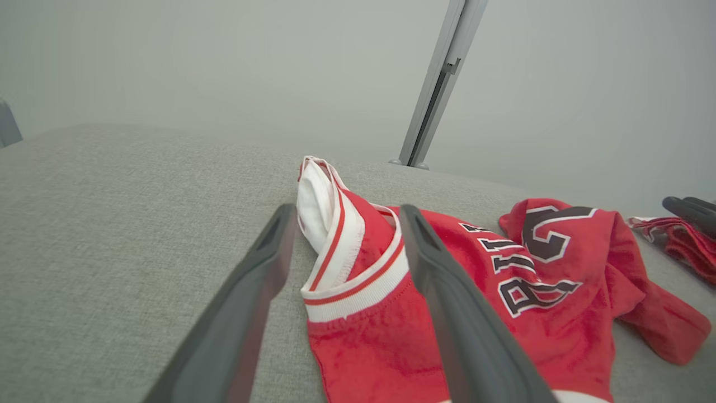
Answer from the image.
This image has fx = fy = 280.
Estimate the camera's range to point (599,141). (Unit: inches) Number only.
28.2
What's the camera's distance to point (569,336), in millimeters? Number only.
176
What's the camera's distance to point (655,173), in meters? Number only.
0.775
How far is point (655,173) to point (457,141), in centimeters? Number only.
63.3
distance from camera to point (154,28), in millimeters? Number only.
535
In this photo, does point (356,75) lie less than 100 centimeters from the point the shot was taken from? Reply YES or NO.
YES.
